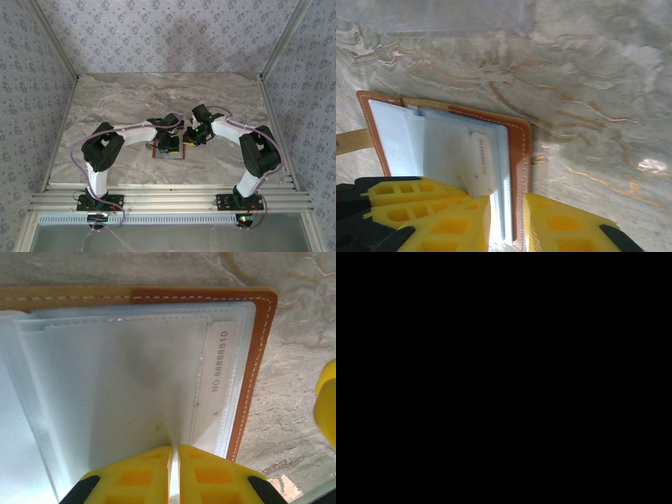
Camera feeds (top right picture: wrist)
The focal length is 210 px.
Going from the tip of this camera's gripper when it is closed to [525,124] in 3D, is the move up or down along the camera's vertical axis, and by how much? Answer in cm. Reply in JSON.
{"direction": "up", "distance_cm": 3.6}

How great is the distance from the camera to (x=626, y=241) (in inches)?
2.14

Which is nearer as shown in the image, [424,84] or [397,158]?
[424,84]

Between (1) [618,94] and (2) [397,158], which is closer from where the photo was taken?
(1) [618,94]

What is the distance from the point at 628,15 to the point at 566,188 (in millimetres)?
86

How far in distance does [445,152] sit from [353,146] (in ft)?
0.389

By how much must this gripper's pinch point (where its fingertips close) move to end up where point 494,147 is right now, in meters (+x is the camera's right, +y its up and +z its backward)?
(-0.007, 0.023, -0.022)

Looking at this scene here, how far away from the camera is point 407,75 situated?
0.144 metres

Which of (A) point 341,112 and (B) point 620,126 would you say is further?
(A) point 341,112

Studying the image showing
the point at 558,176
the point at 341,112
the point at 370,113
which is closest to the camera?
the point at 558,176

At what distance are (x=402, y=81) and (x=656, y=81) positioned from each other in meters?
0.153

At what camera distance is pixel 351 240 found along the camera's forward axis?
8.9 cm

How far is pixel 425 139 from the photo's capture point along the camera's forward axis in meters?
0.149

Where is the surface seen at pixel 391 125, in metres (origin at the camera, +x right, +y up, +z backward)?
(-0.095, 0.000, -0.169)

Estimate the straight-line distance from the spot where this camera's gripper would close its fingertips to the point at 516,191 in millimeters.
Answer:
36

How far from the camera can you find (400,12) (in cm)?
12.3

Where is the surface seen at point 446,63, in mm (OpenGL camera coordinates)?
(-34, 37, -122)

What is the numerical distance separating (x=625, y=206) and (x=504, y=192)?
66 millimetres

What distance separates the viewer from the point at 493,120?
11.6 centimetres

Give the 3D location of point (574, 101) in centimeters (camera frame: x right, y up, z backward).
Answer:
(3.2, 1.1, -9.4)

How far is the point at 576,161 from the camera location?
105 mm

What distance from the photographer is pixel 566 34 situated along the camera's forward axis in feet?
0.276

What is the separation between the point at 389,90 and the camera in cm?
16.3

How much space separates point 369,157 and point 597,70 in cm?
25.3

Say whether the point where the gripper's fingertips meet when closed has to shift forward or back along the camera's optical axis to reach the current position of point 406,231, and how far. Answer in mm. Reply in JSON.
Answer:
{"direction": "back", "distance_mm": 32}

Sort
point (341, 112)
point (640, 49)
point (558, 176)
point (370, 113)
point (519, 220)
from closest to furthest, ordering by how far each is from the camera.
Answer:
point (640, 49) → point (558, 176) → point (519, 220) → point (370, 113) → point (341, 112)

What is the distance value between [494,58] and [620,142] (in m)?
0.072
